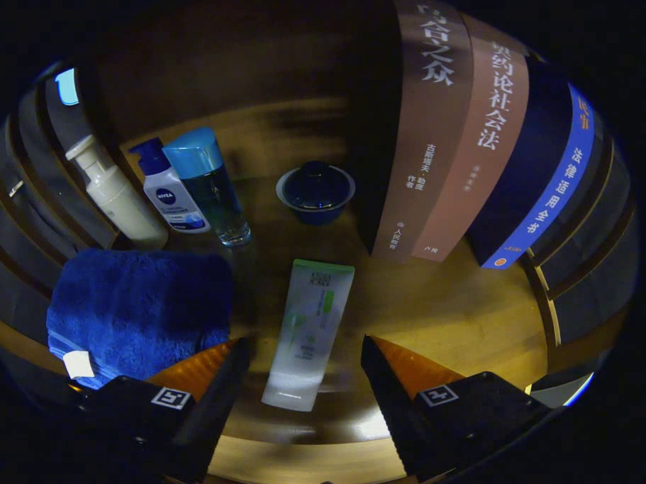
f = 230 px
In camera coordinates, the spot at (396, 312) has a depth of 18.1 centimetres.
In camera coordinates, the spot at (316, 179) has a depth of 20.3 centimetres.
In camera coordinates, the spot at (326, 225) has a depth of 24.4 centimetres.
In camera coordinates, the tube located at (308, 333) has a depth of 17.1 centimetres.
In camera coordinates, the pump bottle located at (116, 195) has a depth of 15.5 centimetres.
